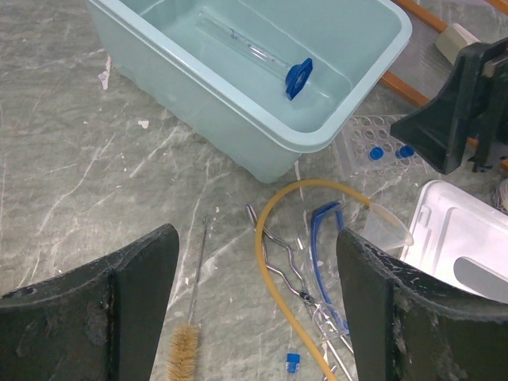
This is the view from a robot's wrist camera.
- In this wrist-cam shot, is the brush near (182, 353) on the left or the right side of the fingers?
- left
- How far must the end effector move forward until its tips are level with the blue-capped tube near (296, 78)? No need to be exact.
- ~0.30 meters
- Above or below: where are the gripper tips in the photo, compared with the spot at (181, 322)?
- above
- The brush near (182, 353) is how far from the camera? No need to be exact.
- ~0.31 meters
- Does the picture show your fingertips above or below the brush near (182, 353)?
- above
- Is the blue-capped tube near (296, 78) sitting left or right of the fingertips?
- right
